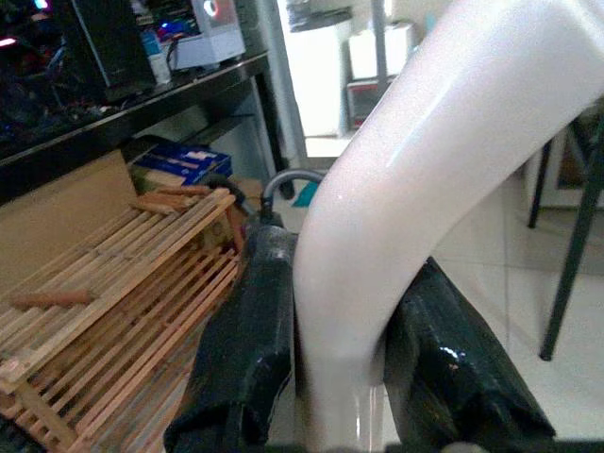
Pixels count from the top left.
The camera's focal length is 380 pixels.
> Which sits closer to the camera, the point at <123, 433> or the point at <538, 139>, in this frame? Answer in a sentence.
In the comparison between the point at <123, 433> and the point at <538, 139>, the closer to the camera is the point at <538, 139>.
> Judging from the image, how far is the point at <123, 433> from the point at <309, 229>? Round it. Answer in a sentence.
The point at <123, 433> and the point at <309, 229> sit about 37 inches from each other.
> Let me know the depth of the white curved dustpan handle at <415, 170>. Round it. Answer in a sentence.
From the look of it, the white curved dustpan handle at <415, 170> is 2 inches from the camera.
